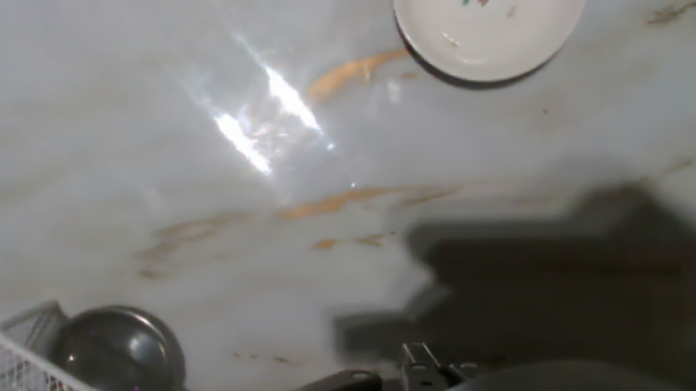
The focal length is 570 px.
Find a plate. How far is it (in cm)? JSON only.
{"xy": [487, 39], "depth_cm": 31.3}
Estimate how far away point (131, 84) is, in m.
0.329
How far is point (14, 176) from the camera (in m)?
0.336
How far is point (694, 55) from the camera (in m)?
0.319
